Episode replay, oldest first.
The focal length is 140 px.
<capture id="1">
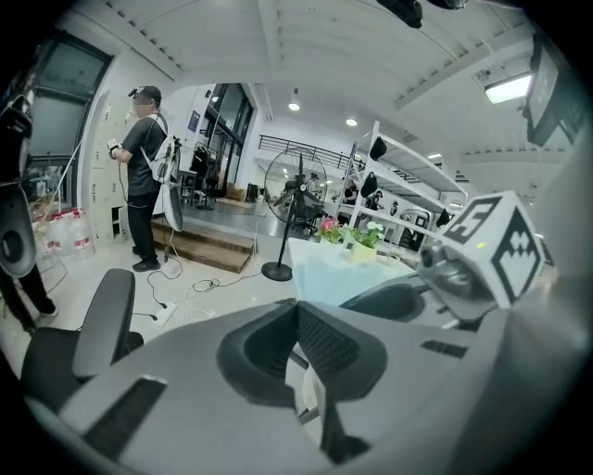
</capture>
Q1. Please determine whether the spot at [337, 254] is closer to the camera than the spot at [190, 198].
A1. Yep.

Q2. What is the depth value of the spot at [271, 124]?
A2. 6.0 m.

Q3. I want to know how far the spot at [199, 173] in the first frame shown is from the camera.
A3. 2.8 m.

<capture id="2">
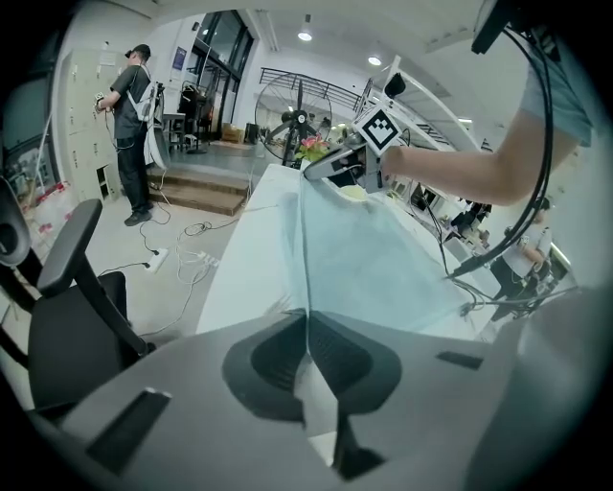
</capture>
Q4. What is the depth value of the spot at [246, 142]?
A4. 4.6 m.

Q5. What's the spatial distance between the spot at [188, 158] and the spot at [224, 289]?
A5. 3.0 m.

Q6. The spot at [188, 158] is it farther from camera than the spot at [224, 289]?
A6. Yep.

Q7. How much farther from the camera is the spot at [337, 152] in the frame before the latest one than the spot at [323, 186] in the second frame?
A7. 6.1 m.

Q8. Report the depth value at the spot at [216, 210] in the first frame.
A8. 2.9 m.

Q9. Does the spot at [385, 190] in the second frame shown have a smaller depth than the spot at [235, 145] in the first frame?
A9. Yep.

